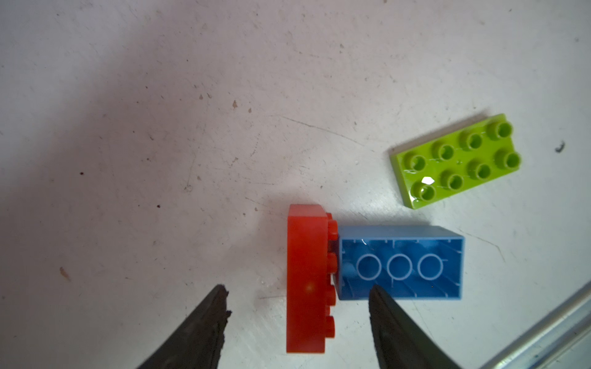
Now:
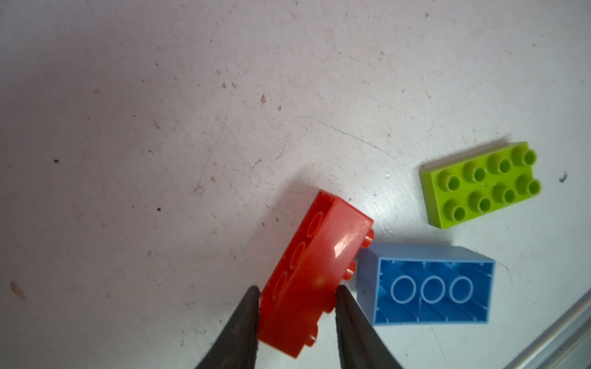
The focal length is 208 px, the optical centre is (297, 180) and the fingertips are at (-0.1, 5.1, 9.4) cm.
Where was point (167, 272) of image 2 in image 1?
[169, 257]
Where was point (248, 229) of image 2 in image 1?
[231, 219]
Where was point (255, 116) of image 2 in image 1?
[229, 120]
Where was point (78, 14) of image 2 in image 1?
[87, 56]
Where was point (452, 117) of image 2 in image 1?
[420, 98]
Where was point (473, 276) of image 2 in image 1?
[444, 254]
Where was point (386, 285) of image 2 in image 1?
[354, 264]
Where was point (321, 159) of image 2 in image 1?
[291, 152]
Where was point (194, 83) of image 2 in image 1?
[176, 98]
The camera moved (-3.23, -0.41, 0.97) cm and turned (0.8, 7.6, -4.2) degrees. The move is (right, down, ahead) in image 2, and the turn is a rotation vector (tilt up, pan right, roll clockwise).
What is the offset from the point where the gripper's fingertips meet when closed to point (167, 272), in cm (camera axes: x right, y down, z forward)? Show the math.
Match in image 1: (169, 257)
Lens distortion: small
With the camera's turn undone = (169, 257) rotated by (-0.8, -7.6, 4.2) degrees = (120, 257)
Shift in x = 120 − 167 = -47 px
Pixels from centre = 120 − 297 = -177 px
Depth = (focal length × move right − pixels from centre × move ahead) / shift = (208 × (-3.23) − (-177) × 0.97) / (-47) = (-671.84 − (-171.69)) / (-47) = -500.15 / (-47) = 10.6 cm
Right of the camera ≈ -6.7 cm
Down from the camera ≈ 4.4 cm
From the fingertips = (right, down, depth) − fingertips = (-6.7, 4.4, 10.6) − (-0.1, 5.1, 9.4) = (-6.6, -0.7, 1.2) cm
Between the fingers? no
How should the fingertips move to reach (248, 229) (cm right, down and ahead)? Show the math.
Match in image 1: (231, 219)
Lens distortion: small
With the camera's turn undone = (231, 219) rotated by (-0.8, -7.6, 4.2) degrees = (196, 218)
Shift in x = 196 − 248 = -52 px
Pixels from centre = 196 − 297 = -101 px
Depth = (focal length × move right − pixels from centre × move ahead) / shift = (208 × (-3.23) − (-101) × 0.97) / (-52) = (-671.84 − (-97.97)) / (-52) = -573.87 / (-52) = 11.0 cm
Right of the camera ≈ -2.6 cm
Down from the camera ≈ 2.4 cm
From the fingertips = (right, down, depth) − fingertips = (-2.6, 2.4, 11.0) − (-0.1, 5.1, 9.4) = (-2.5, -2.7, 1.6) cm
Between the fingers? no
